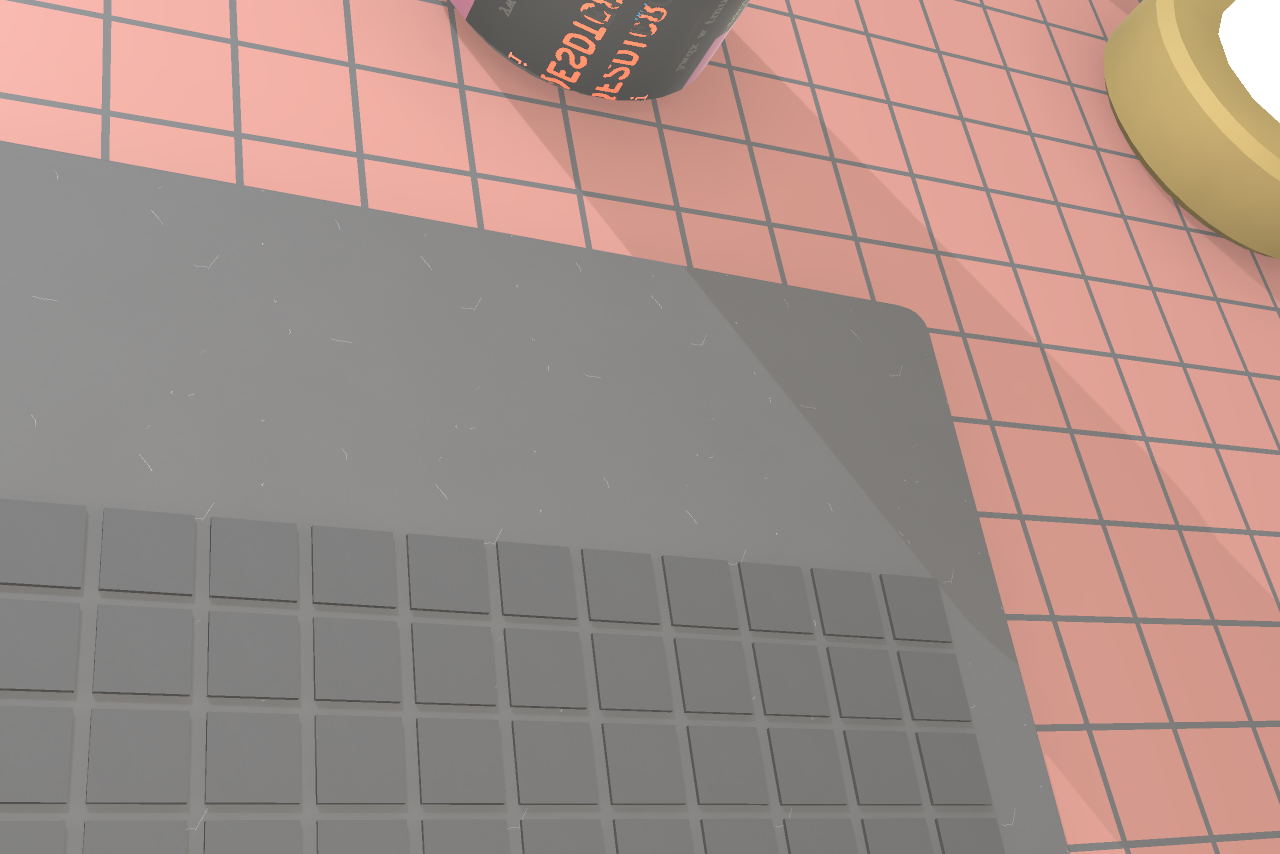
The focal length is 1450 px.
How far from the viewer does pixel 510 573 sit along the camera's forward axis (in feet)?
0.962

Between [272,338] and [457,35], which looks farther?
[457,35]

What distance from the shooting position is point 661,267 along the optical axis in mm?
357

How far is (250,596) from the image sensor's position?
26.7 centimetres

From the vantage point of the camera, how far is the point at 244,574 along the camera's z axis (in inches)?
10.56

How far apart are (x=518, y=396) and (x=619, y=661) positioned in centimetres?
6.3

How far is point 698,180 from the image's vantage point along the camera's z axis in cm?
39.7

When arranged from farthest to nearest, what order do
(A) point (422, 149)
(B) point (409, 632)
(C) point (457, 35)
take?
1. (C) point (457, 35)
2. (A) point (422, 149)
3. (B) point (409, 632)

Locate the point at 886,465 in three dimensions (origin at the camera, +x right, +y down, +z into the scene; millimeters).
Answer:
(61, 9, 357)

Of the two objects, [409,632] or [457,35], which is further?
[457,35]

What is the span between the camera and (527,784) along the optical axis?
0.272 meters

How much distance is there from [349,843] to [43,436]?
0.305 ft

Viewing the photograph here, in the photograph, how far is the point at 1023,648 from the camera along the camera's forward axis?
0.363m

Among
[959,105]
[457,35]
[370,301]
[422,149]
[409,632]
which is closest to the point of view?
[409,632]

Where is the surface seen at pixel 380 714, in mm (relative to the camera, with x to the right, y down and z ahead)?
(-48, 53, 267)

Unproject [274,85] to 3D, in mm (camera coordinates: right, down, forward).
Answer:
(-88, -82, 348)

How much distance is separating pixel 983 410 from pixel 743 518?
0.344ft

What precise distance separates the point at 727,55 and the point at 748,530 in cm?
16.9

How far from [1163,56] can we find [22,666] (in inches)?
15.92

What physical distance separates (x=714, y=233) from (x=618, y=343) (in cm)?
6.5

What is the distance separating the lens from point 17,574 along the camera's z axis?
0.821 ft

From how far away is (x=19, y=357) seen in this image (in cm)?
27.2
